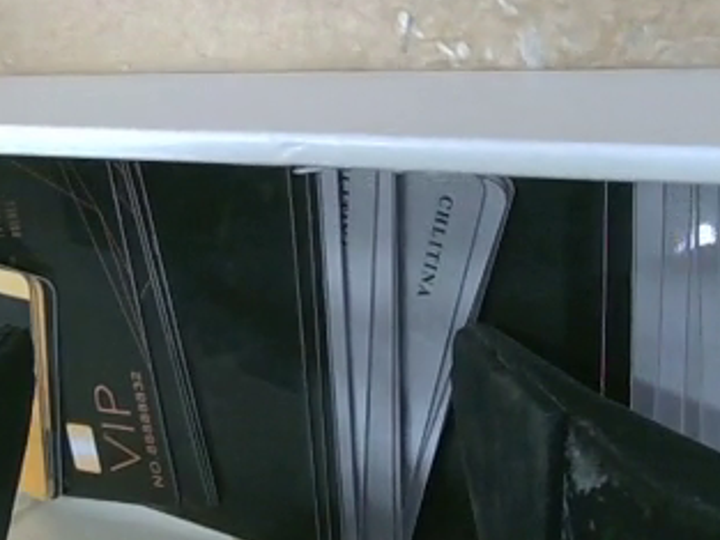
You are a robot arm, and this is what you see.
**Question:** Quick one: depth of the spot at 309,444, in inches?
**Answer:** 6.7 inches

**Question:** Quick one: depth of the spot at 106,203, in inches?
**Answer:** 6.7 inches

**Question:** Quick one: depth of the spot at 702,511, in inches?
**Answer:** 3.0 inches

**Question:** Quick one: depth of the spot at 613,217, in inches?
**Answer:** 5.6 inches

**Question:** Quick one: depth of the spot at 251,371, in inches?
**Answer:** 6.7 inches

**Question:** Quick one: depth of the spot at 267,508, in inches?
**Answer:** 7.0 inches

